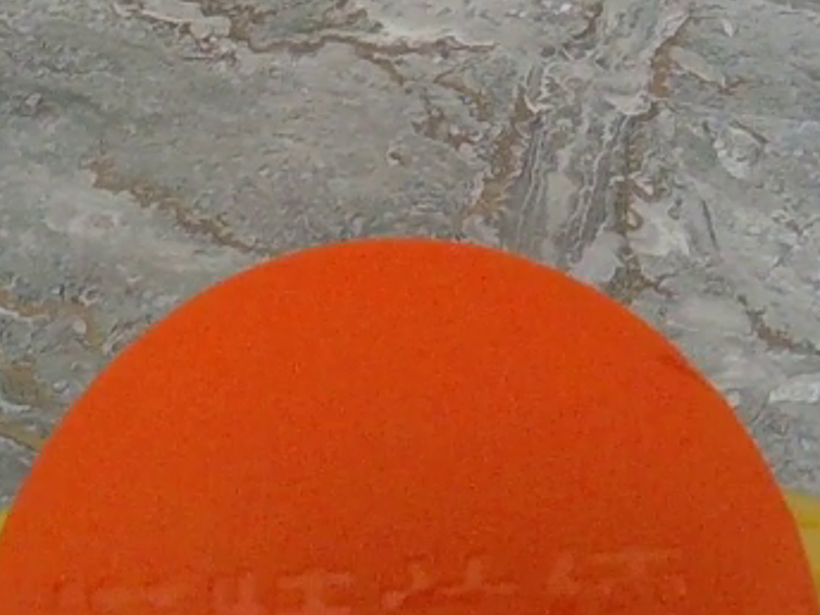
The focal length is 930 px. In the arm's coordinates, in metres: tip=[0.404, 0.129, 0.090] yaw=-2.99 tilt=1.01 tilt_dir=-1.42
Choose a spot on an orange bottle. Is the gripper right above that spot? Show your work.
Orange bottle: pixel (394, 506)
Spot straight below the gripper: (407, 525)
Gap right in the image: about -0.001 m
Gap up in the image: about -0.007 m (measured parallel to the ground, though from here the point appears above the landing spot)
Image right, in the arm's axes = (cos(yaw), sin(yaw)) = (cos(-2.99), sin(-2.99)) = (-0.989, -0.151)
Image up, in the arm's axes = (-sin(yaw), cos(yaw)) = (0.151, -0.989)
Move = gap right * image right + gap up * image up = -0.001 * (-0.989, -0.151) + (-0.007) * (0.151, -0.989) = (0.000, 0.007) m
New position = tip + move = (0.404, 0.129) + (0.000, 0.007) = (0.404, 0.136) m
Length of the move = sqrt(0.000^2 + 0.007^2) = 0.007 m
Lined up (within 0.02 m)? 0.007 < 0.02, so yes
